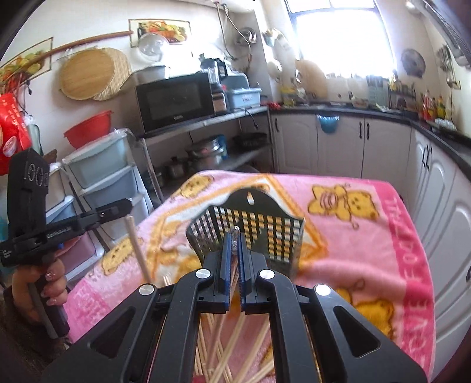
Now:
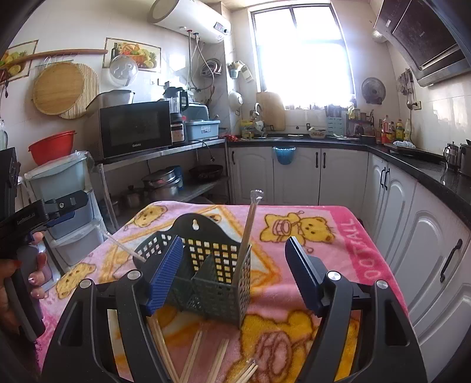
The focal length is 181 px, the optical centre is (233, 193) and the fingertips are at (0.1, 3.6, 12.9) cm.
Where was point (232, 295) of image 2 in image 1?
[286, 271]
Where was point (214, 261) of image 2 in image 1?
[267, 234]
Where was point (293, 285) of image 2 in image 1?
[340, 261]
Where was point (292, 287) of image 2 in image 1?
[339, 263]
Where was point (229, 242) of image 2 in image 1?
[282, 215]
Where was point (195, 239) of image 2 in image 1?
[248, 212]
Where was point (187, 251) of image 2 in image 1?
[240, 224]
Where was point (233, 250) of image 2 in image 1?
[287, 224]
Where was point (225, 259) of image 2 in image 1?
[278, 233]
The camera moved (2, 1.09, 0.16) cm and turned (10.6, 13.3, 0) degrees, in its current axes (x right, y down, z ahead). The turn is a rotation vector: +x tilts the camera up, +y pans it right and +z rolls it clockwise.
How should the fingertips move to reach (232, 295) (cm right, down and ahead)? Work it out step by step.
In image 1: (286, 271)
Lens distortion: too large to triangulate
Estimated depth: about 20.1 cm
Right of the camera: about -0.2 cm
Down from the camera: about 12.7 cm
From the fingertips = (right, down, depth) - fingertips = (-0.2, 12.7, 20.1) - (0.1, 3.6, 12.9) = (-0.3, 9.1, 7.2) cm
Between the fingers? no
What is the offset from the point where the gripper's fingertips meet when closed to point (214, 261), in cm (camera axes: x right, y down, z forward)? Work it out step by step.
In image 1: (267, 234)
Lens distortion: too large to triangulate
Estimated depth: about 27.6 cm
Right of the camera: about -3.1 cm
Down from the camera: about 10.9 cm
From the fingertips = (right, down, depth) - fingertips = (-3.1, 10.9, 27.6) - (0.1, 3.6, 12.9) = (-3.2, 7.3, 14.7) cm
Between the fingers? no
